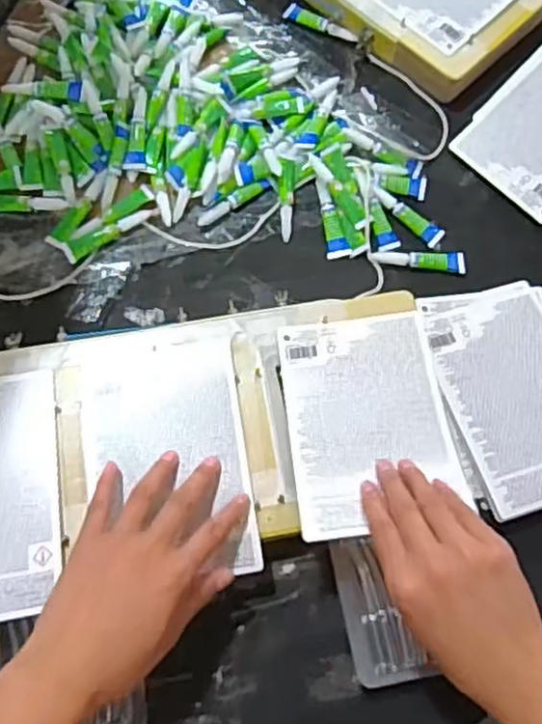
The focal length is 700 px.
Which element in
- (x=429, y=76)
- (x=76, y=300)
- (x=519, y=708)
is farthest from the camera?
(x=429, y=76)

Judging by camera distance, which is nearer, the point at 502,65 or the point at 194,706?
the point at 194,706

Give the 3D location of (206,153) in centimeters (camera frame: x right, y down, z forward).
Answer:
(-5.8, -19.0, 61.6)

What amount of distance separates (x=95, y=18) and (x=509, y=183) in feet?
1.411

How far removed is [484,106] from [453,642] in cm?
47.6

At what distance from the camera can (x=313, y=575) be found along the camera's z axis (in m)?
0.542

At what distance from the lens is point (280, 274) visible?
612 mm

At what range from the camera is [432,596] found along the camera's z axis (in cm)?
41.5

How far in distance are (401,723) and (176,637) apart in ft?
0.584

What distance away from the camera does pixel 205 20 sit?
2.195 ft

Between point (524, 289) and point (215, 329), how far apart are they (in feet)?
0.901

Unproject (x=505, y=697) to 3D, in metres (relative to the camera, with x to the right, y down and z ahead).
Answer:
(0.127, 0.179, 0.406)

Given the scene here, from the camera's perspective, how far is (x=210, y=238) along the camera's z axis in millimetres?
619

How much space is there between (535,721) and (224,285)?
37.8cm

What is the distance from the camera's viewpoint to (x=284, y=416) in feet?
1.739

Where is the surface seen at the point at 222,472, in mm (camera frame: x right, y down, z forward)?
(-35, 77, 520)

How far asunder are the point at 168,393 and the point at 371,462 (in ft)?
0.519

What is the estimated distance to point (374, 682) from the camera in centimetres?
50.5

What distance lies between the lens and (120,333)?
544 millimetres

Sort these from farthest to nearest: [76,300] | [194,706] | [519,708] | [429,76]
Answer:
[429,76], [76,300], [194,706], [519,708]

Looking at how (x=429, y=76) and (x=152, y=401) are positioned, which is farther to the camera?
(x=429, y=76)

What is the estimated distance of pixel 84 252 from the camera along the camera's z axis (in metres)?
0.601
